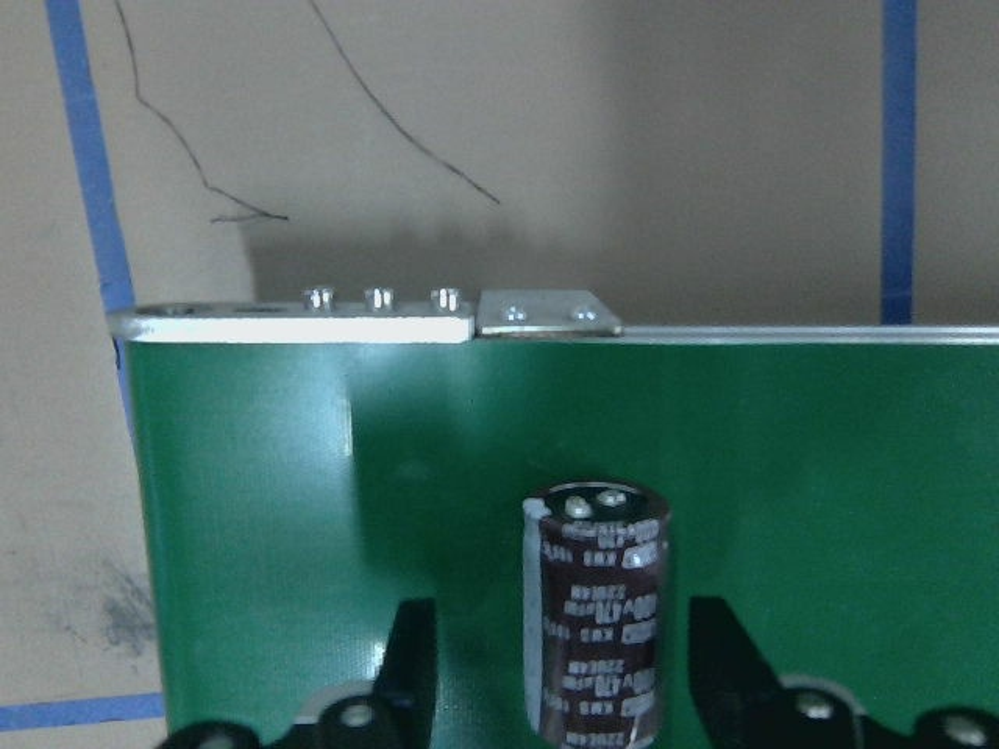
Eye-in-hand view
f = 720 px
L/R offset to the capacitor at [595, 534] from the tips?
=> Right by 0.6 cm.
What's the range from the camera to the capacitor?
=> 14.5 cm.
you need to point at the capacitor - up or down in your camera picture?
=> Up.
